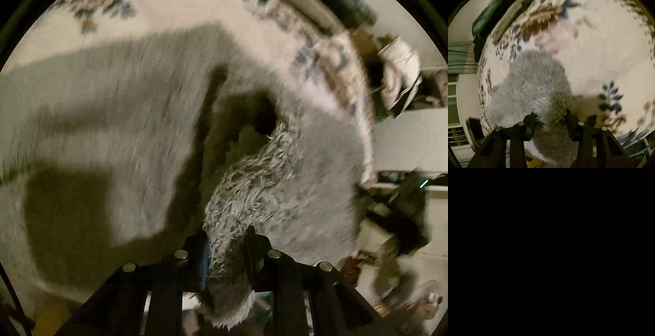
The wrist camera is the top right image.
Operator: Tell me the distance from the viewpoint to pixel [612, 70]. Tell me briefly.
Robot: Roughly 85 mm.
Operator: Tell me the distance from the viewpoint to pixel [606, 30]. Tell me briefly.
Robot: Roughly 75 mm.
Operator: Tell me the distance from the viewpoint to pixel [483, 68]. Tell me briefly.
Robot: Roughly 479 mm.
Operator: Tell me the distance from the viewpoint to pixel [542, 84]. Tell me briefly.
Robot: Roughly 140 mm.
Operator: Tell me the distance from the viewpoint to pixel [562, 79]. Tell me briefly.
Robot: Roughly 129 mm.
